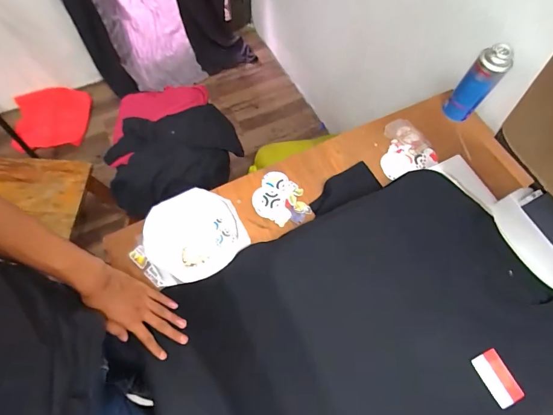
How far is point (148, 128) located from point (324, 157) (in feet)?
1.864

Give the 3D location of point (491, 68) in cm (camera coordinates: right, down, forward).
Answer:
(45.0, -29.2, 70.6)

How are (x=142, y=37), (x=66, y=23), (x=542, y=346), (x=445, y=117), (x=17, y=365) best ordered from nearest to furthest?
(x=17, y=365) < (x=542, y=346) < (x=445, y=117) < (x=66, y=23) < (x=142, y=37)

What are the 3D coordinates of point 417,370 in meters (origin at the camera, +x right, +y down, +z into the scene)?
(0.212, 0.245, 0.506)

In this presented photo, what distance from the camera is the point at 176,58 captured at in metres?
1.877

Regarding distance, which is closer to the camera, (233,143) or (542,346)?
(542,346)

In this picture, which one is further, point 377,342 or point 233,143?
point 233,143

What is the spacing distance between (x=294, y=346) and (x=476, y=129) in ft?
2.246

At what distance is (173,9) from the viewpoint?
5.725 feet

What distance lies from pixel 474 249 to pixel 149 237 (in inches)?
22.76

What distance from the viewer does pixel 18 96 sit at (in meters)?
1.712

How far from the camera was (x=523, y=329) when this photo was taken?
0.525 m

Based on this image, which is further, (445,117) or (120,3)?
(120,3)

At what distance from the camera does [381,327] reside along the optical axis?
52.8cm

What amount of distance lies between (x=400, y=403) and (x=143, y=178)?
879 mm

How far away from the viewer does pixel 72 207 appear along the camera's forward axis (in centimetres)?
101.2

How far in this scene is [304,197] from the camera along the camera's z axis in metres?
0.722

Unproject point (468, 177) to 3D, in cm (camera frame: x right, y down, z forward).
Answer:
(38.9, -6.0, 68.1)

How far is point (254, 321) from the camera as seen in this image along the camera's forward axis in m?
0.562

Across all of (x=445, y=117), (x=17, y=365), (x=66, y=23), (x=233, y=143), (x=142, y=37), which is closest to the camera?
(x=17, y=365)

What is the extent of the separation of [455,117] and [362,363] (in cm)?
63.4

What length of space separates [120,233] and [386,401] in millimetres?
557

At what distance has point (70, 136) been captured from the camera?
181.6 cm
